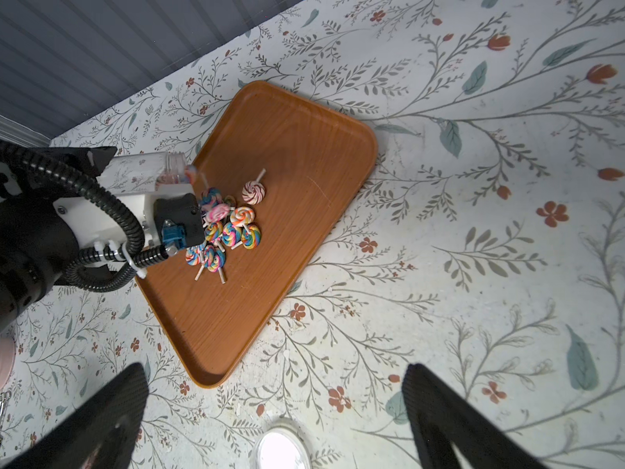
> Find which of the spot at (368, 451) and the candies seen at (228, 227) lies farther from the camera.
the candies seen at (228, 227)
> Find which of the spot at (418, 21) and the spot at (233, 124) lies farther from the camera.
the spot at (233, 124)
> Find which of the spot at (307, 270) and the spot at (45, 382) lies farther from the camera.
the spot at (45, 382)
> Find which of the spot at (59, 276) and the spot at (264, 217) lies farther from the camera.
the spot at (264, 217)
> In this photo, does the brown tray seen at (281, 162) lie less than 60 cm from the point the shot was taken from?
yes
